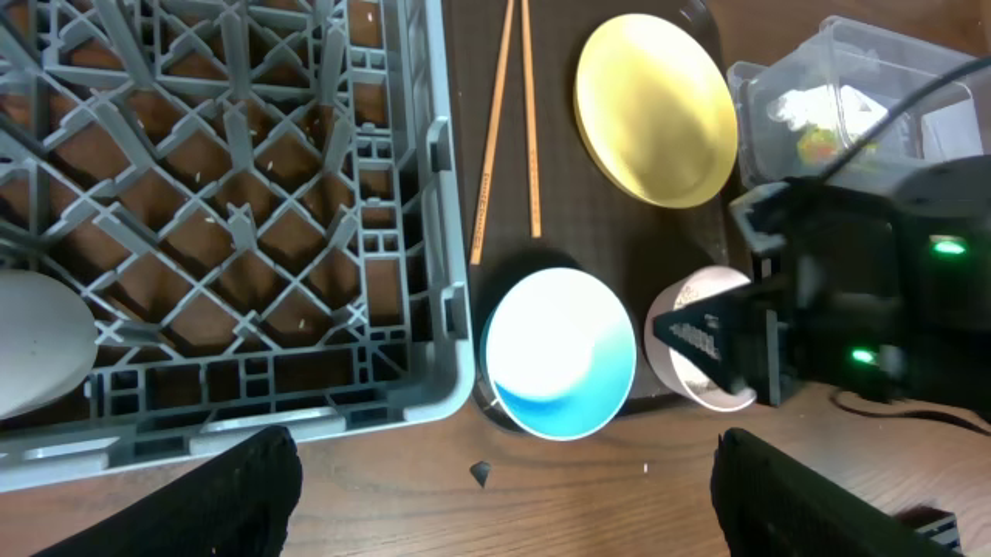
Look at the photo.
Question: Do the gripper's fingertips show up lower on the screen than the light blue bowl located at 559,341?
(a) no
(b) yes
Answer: (b) yes

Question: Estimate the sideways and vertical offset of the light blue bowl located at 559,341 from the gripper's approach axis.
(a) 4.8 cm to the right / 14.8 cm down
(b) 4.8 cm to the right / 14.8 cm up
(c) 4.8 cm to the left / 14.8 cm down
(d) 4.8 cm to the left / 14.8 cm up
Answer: (a) 4.8 cm to the right / 14.8 cm down

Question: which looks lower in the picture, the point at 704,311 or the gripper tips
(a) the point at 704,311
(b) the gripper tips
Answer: (b) the gripper tips

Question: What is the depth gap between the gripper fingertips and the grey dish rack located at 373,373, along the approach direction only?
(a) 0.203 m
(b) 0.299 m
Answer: (a) 0.203 m

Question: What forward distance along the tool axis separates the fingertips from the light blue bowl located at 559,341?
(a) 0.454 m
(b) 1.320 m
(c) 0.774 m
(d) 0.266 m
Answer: (d) 0.266 m

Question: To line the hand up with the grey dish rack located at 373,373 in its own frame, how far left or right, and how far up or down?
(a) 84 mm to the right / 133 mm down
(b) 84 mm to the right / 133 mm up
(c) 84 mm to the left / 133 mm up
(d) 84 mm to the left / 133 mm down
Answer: (d) 84 mm to the left / 133 mm down

